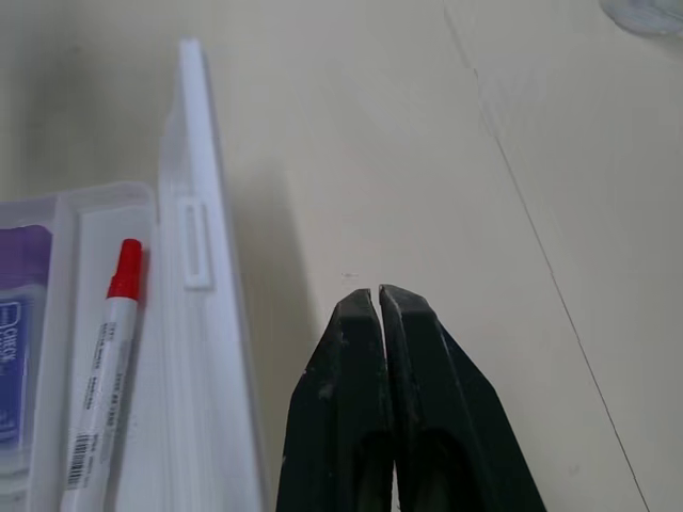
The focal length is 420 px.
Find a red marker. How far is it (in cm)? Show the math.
Location: (93, 443)
Edge pixels: (91, 374), (124, 380)
Size in the image = √((124 - 91)² + (380 - 374)²) = 34 px
Real size ≈ 1.3 cm
Distance from the camera = focal length × real size / size in the image = 420 × 1.3 / 34 = 16.1 cm
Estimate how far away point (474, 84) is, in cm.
29.7
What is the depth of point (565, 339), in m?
0.212
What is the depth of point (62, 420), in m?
0.175
